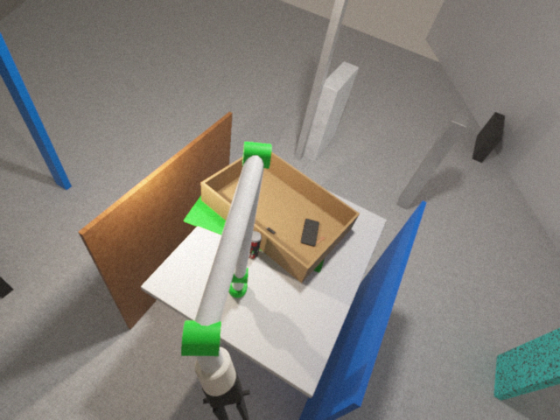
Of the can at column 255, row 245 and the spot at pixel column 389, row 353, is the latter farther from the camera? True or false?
True.
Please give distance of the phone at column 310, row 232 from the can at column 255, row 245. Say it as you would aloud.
Thirty-two centimetres.
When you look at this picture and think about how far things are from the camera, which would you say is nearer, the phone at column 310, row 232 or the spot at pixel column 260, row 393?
The phone at column 310, row 232.
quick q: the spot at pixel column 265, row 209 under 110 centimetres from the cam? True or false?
False.
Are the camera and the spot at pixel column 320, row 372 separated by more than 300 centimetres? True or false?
False.
